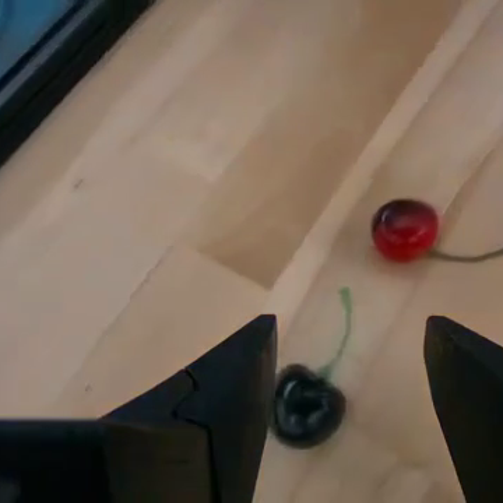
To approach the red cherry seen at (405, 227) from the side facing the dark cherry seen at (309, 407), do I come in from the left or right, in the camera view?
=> left
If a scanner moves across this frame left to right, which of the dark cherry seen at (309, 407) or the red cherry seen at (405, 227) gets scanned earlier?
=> the dark cherry
